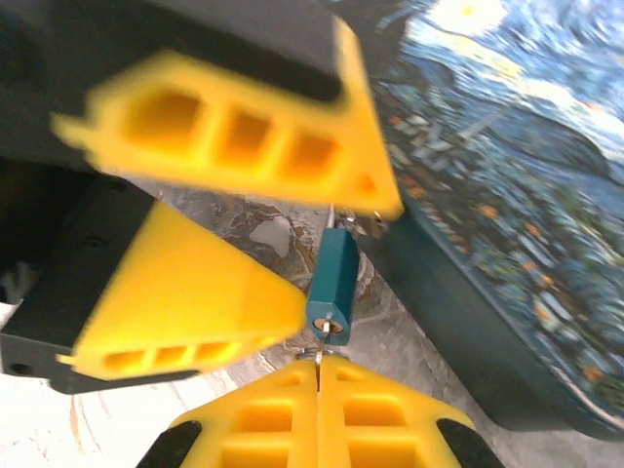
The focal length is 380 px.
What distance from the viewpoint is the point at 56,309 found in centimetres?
9.0

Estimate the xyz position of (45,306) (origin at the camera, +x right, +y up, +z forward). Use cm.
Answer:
(-6.4, -1.7, 9.0)

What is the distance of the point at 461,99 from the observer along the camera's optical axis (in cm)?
10.5

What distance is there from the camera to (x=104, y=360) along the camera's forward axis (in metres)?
0.093

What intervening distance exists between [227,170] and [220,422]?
42 mm

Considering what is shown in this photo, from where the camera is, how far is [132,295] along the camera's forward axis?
0.100m

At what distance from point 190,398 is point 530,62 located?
0.544 feet

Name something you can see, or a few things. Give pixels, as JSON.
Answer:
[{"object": "key", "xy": [319, 354]}]

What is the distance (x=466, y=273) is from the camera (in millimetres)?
82

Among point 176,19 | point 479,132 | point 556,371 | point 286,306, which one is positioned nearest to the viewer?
point 176,19

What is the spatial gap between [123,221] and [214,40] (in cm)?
8.5

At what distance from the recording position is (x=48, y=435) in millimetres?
153

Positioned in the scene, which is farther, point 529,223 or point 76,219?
point 76,219

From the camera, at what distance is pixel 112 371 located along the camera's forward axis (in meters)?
0.096

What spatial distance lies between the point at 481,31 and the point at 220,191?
135mm

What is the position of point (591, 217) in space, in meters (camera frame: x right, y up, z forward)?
(0.062, 0.004, 0.084)

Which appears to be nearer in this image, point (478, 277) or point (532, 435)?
point (478, 277)

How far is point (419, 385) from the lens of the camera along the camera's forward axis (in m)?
0.142
